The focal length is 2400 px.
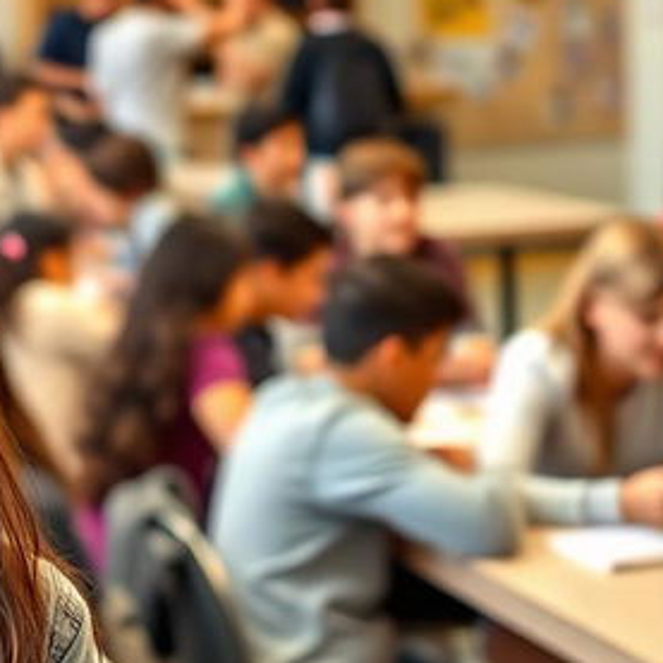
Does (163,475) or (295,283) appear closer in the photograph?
(163,475)

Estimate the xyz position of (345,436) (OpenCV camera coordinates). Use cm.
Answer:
(2, 13, 288)

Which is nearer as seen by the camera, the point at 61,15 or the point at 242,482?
the point at 242,482

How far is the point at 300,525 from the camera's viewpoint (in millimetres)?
2925

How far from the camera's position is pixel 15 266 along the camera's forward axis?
176 inches

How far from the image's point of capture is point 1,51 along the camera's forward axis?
1033 centimetres

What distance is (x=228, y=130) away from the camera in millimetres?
10010

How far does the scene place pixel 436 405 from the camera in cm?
398

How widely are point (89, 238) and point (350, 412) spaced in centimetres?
279

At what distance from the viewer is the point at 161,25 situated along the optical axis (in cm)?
878

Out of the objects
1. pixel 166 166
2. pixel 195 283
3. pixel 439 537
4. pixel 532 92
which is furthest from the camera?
pixel 532 92

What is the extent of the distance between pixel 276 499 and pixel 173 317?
89cm

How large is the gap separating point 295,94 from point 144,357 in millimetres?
3871

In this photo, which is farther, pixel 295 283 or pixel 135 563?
pixel 295 283

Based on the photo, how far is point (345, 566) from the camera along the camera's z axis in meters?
2.95

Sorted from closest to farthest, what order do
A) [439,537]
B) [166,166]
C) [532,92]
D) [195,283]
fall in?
[439,537] < [195,283] < [166,166] < [532,92]

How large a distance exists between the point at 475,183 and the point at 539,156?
32 cm

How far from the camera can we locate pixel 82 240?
5.61 m

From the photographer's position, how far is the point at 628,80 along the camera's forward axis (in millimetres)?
10816

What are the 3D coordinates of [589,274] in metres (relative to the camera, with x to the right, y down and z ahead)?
(0.35, -0.08, 3.24)

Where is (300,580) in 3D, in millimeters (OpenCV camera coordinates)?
(-38, 305, 2933)

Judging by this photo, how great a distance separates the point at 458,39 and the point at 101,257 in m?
5.54

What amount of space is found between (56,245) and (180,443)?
0.84 metres
